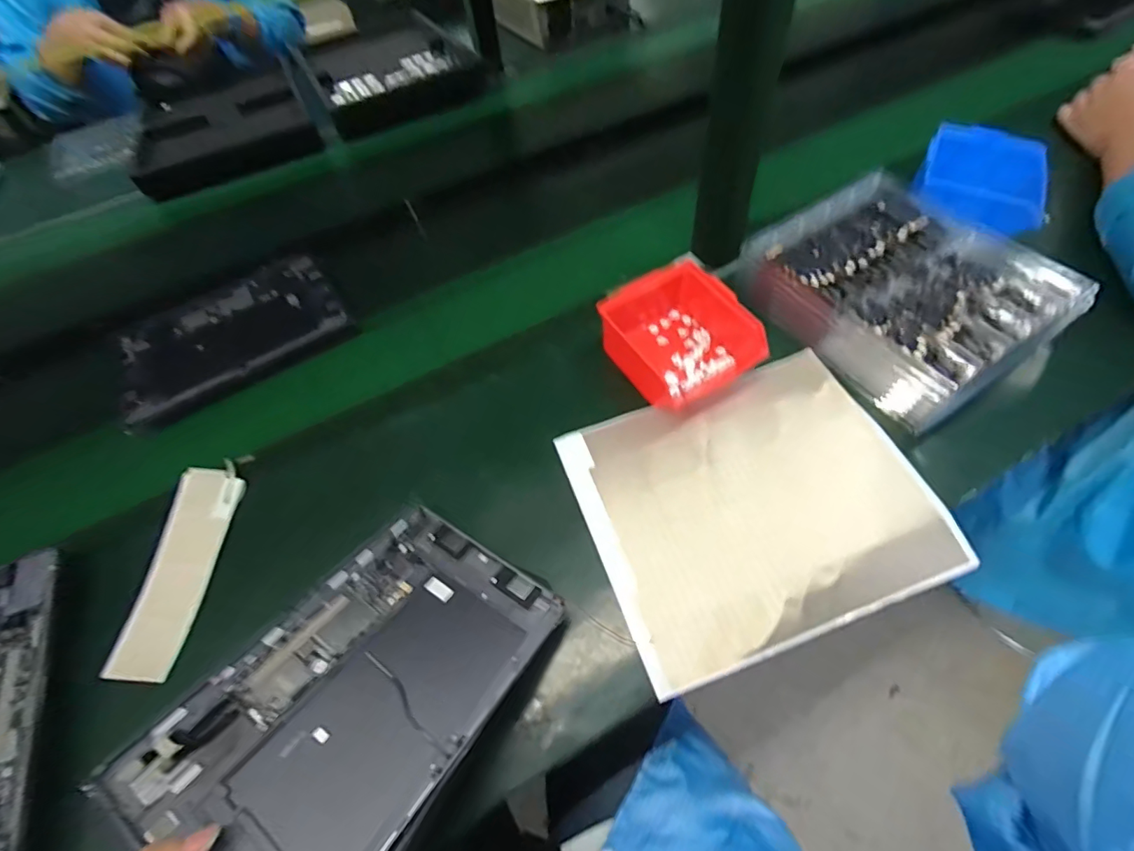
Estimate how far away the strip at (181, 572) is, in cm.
45.3
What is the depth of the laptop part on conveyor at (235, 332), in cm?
60.6
